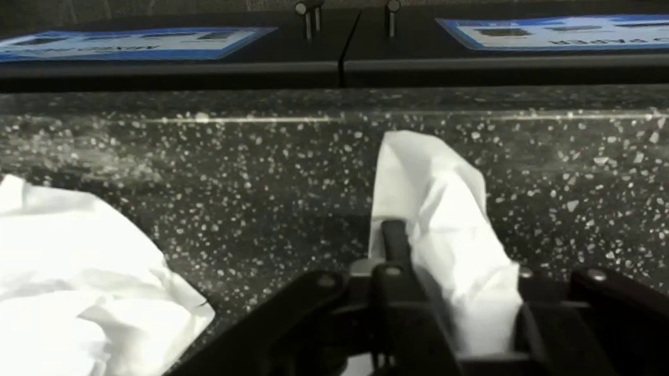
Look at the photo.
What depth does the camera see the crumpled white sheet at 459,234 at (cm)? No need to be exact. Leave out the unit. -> 12
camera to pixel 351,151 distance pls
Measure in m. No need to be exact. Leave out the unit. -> 0.16
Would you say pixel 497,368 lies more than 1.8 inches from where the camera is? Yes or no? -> Yes
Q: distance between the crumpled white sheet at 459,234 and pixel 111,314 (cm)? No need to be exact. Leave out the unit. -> 12
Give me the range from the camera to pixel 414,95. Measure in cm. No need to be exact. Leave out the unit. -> 16
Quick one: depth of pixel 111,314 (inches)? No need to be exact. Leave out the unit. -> 6
